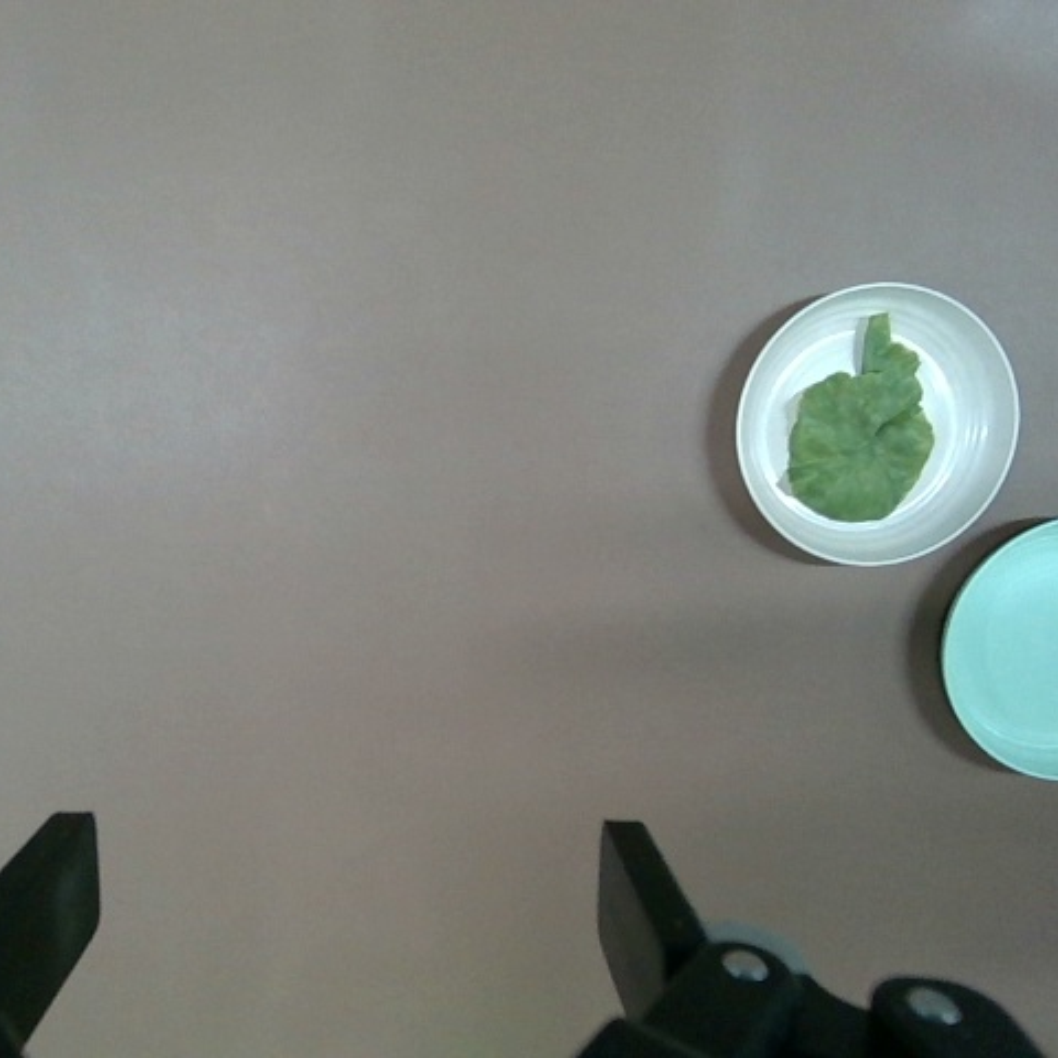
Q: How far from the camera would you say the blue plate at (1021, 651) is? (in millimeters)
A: ~634 millimeters
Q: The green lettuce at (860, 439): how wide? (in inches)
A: ~4.5 inches
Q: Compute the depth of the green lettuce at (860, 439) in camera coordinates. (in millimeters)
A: ~608 millimeters
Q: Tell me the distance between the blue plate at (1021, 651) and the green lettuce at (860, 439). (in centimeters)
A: ~20.8 centimeters
